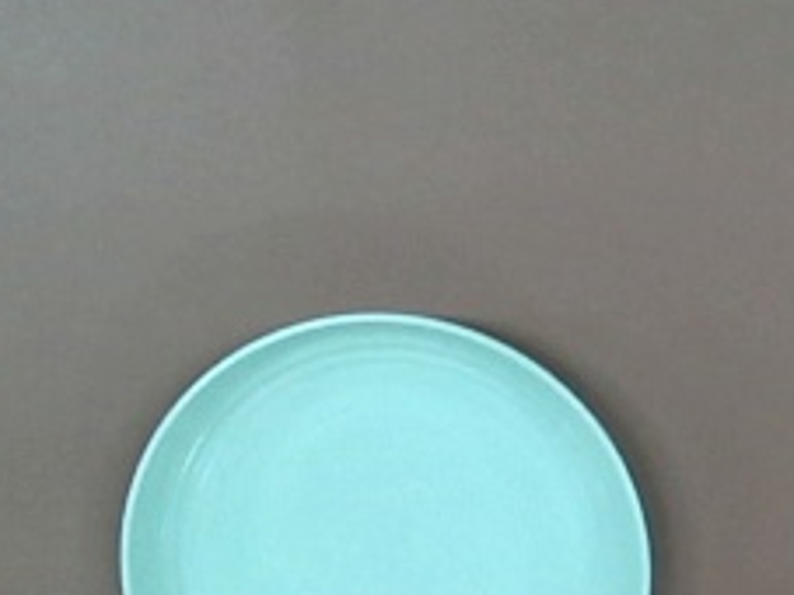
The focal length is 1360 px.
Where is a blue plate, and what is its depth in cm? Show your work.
Pixel: (379, 540)
Endpoints: (124, 567), (648, 567)
Span in pixels = 648 - 124 = 524 px
Real span ≈ 19.8 cm
Depth = focal length · real span / span in pixels = 1360 · 19.8 / 524 = 51.4 cm
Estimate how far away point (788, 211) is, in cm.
49.8
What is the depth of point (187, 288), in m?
0.510
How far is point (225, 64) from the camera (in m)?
0.491
